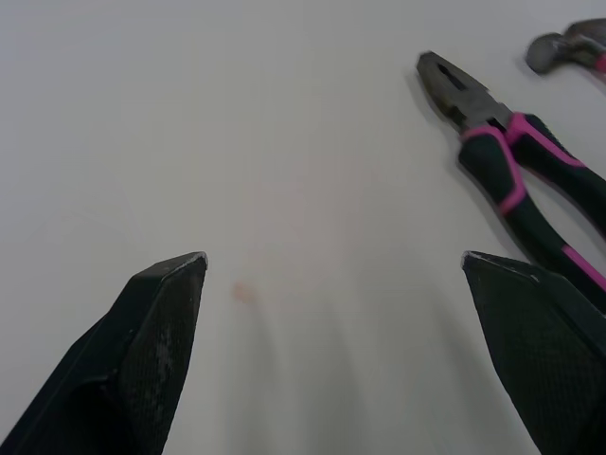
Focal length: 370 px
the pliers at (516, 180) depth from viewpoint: 166 mm
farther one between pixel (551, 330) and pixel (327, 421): pixel (327, 421)
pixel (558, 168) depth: 171 mm
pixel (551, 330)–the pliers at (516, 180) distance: 119 mm
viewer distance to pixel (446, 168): 186 mm
